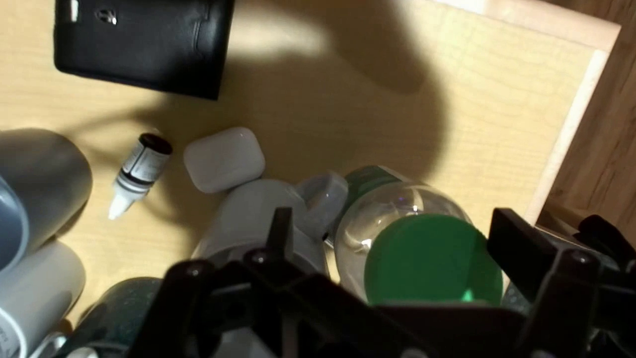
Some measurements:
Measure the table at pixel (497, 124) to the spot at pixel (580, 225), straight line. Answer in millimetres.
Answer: 761 millimetres
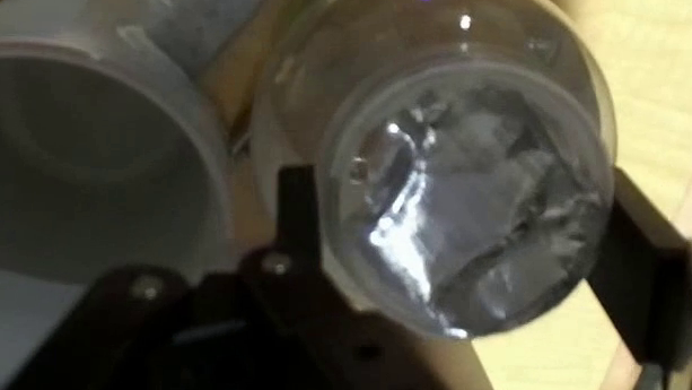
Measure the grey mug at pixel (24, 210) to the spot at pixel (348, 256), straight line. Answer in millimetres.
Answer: 140 millimetres
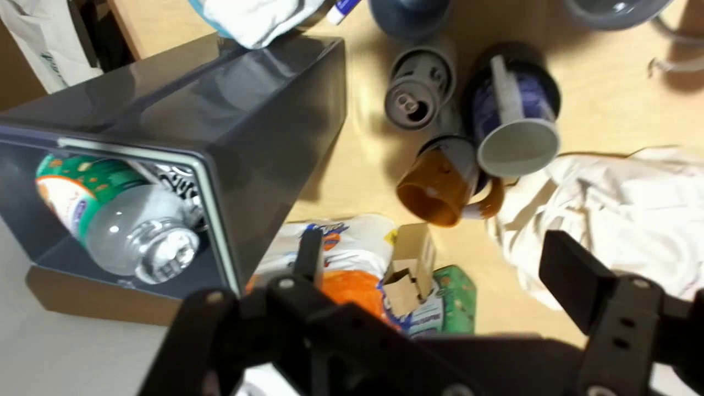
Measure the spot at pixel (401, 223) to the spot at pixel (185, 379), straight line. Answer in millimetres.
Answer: 618 millimetres
